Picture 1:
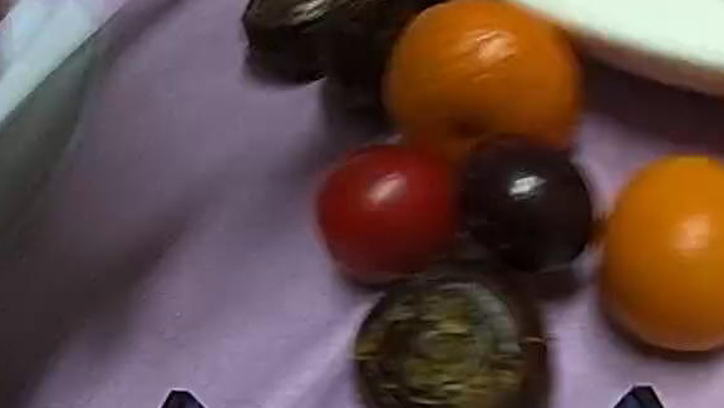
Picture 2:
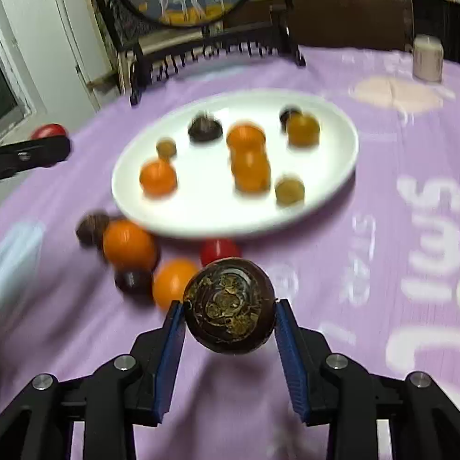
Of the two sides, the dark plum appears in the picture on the left.
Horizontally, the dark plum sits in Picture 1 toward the right.
